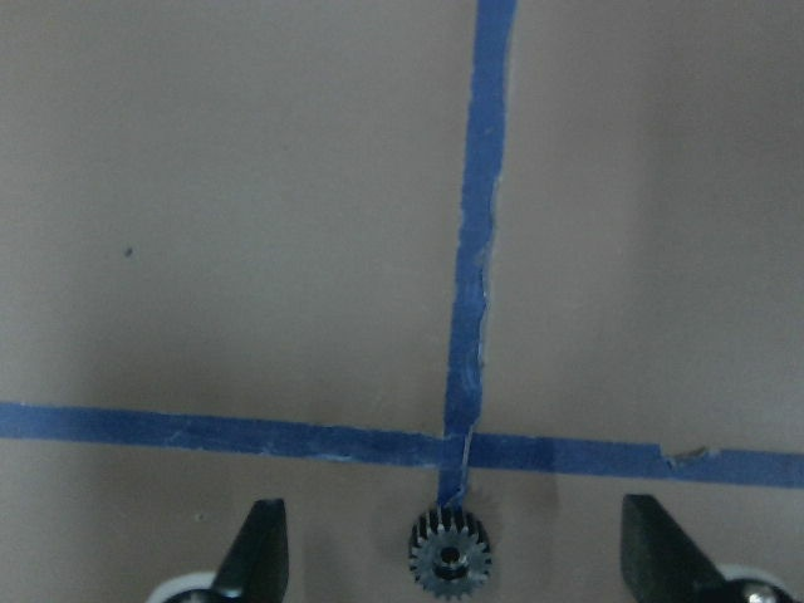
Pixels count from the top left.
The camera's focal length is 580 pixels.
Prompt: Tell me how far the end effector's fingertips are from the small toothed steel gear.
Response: 10 millimeters

